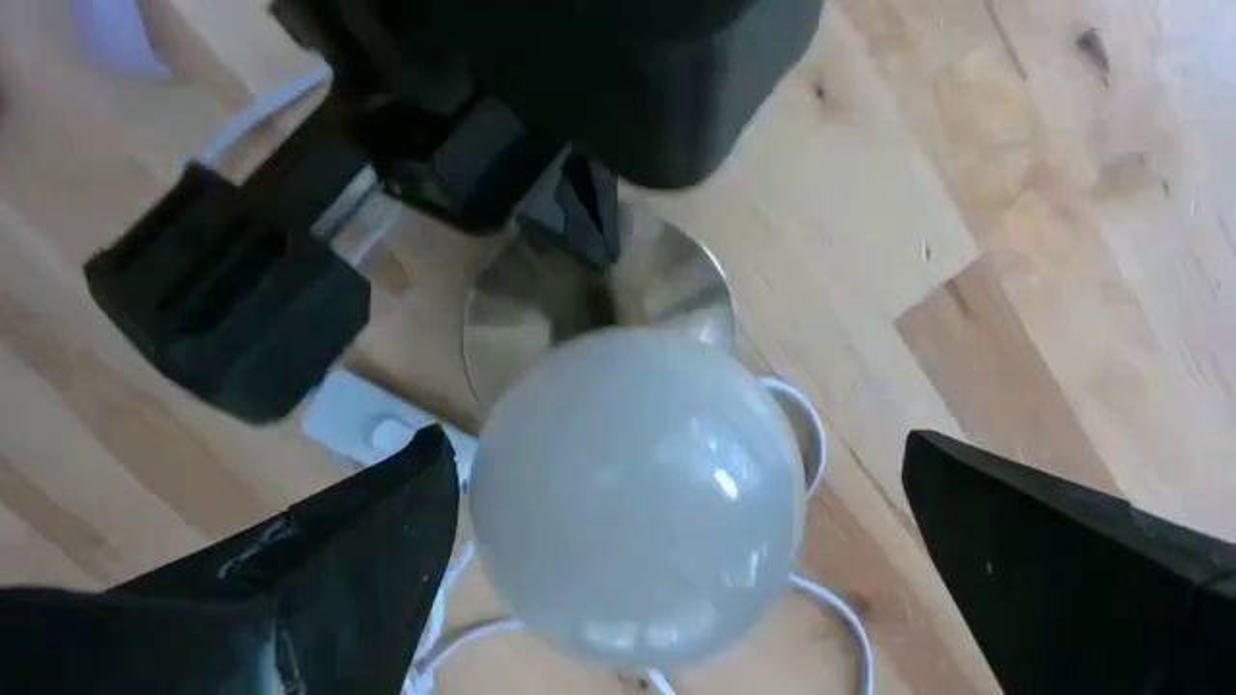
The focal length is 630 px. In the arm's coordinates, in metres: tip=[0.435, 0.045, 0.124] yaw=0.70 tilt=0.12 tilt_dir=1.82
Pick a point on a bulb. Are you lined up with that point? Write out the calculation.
Bulb: pixel (638, 493)
Spot straight below the gripper: (685, 456)
Offset right in the picture ≈ -0.010 m
Offset up in the picture ≈ 0.001 m
Picture right, in the arm's axes = (cos(yaw), sin(yaw)) = (cos(0.70), sin(0.70)) = (0.765, 0.644)
Picture up, in the arm's axes = (-sin(yaw), cos(yaw)) = (-0.644, 0.765)
Move = offset right · picture right + offset up · picture up = -0.010 · (0.765, 0.644) + 0.001 · (-0.644, 0.765) = (-0.008, -0.006) m
Goal = tip + move = (0.435, 0.045) + (-0.008, -0.006) = (0.427, 0.039) m
Distance to move = √((-0.008)² + (-0.006)²) = 0.010 m
Lined up (within 0.02 m)? 0.010 < 0.02, so yes
